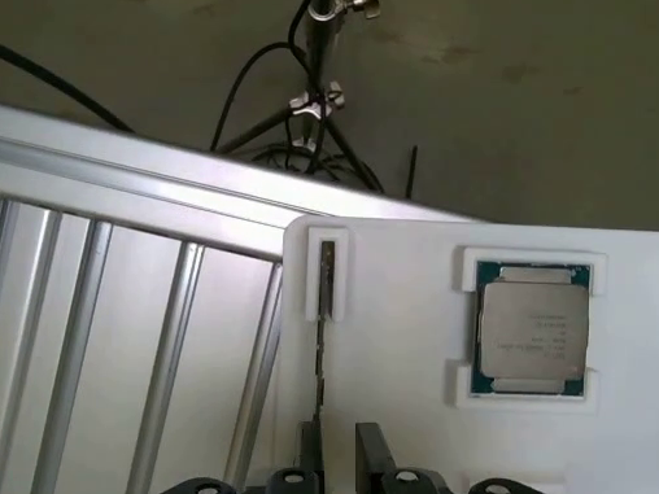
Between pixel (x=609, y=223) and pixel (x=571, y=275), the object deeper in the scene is pixel (x=609, y=223).
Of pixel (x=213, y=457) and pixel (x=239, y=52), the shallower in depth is pixel (x=213, y=457).
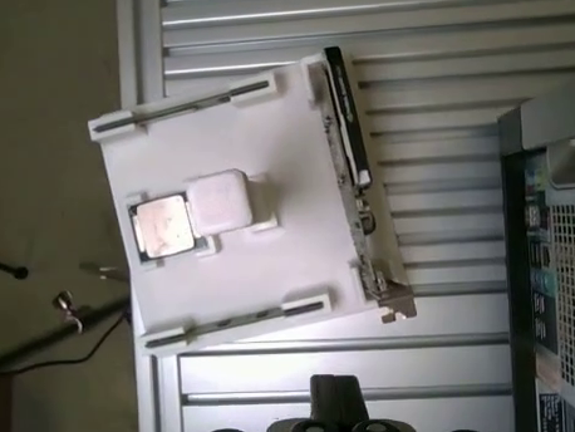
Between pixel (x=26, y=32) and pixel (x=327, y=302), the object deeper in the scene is pixel (x=26, y=32).
